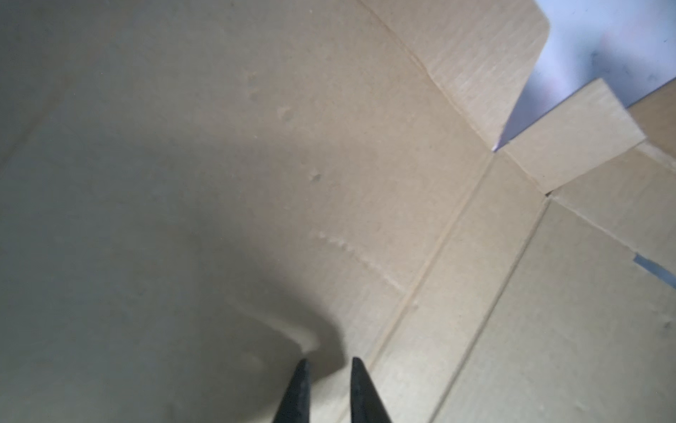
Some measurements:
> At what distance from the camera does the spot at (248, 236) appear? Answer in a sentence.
Its depth is about 89 millimeters.
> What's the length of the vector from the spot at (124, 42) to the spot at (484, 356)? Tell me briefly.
approx 194 millimeters
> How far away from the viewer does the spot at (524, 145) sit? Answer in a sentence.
I'd say 128 millimeters.
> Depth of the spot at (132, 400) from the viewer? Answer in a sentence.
It's roughly 75 millimeters from the lens.
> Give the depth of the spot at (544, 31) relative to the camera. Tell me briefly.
Roughly 134 millimeters.
